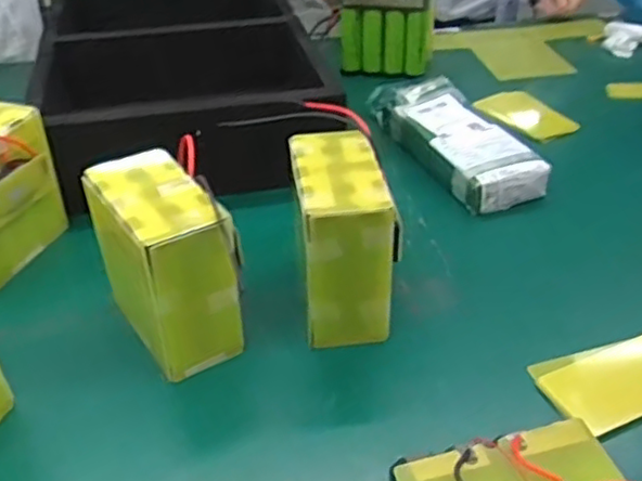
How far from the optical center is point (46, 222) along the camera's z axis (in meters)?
0.778

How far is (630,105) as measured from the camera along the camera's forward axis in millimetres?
1038

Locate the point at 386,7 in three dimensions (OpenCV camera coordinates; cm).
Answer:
(9.8, -34.9, 105.4)

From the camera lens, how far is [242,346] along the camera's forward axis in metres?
0.634

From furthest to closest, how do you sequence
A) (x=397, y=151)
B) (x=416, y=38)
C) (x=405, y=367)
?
(x=416, y=38) → (x=397, y=151) → (x=405, y=367)

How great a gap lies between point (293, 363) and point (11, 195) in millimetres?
317

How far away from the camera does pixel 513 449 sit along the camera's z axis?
448 millimetres

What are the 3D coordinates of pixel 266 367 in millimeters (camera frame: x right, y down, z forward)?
(-49, 114, 634)

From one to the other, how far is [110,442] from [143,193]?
20.9cm

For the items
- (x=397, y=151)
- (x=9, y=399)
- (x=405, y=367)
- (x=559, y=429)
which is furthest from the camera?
(x=397, y=151)

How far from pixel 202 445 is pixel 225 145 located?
0.350 metres

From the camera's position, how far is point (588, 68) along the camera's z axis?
4.055 ft

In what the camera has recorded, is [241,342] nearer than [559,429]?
No

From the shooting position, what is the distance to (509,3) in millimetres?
1453

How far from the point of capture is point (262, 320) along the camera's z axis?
0.657m

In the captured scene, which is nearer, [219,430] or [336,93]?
[219,430]

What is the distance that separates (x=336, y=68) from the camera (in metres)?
1.152

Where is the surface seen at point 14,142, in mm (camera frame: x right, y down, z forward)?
(-295, -95, 693)

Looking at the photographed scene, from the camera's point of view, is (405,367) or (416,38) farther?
(416,38)

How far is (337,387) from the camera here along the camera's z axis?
2.067 ft

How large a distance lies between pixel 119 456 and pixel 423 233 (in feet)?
1.258

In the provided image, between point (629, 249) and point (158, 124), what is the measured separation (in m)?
0.642

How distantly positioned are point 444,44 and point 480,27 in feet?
0.616
